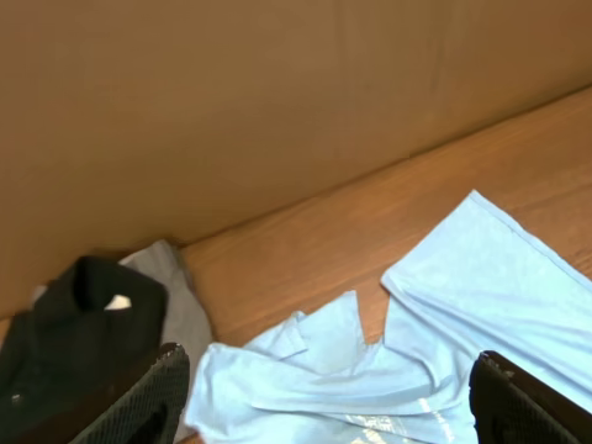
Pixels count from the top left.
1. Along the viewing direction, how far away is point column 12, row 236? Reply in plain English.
0.523 metres from the camera.
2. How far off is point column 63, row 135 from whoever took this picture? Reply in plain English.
It's roughly 0.416 metres from the lens.
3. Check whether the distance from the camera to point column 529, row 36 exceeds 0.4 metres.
yes
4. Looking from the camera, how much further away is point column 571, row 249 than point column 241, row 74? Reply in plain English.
I'd say 0.123 metres.
